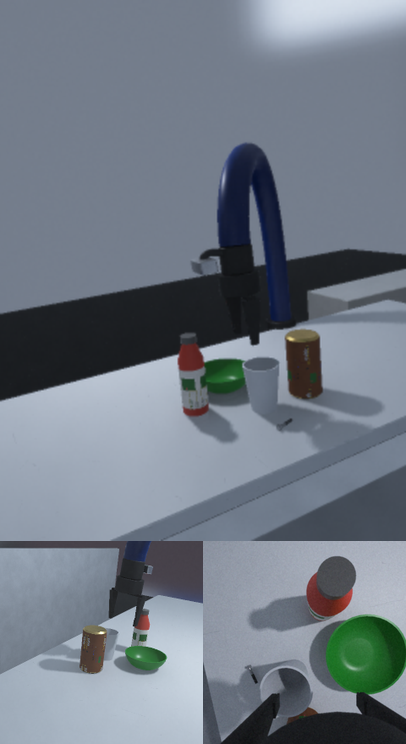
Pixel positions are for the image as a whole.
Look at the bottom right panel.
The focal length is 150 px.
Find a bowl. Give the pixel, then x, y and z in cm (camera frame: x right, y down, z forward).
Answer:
[367,654], at (11.3, 2.2, 25.9)

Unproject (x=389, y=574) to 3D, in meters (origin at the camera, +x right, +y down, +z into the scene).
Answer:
(0.148, -0.118, 0.249)

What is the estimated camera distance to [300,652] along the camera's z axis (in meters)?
0.270

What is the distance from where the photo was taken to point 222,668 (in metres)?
0.280

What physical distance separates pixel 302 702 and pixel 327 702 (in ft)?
0.303

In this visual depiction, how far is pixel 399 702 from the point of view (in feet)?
0.879

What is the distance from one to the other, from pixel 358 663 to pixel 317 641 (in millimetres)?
84

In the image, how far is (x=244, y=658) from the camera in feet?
0.907

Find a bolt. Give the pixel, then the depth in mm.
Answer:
[251, 673], 270 mm

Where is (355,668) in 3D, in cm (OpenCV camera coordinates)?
(9.2, 4.7, 26.2)

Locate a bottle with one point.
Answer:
(331, 587)

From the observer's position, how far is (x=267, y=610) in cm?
26.6

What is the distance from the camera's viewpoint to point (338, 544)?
0.249 metres

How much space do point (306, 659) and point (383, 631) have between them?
14.0cm

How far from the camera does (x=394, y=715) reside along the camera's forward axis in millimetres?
90

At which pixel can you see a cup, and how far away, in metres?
[288, 687], 0.255 metres

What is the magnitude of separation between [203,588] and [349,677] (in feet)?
1.007

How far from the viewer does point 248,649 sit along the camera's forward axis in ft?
0.900
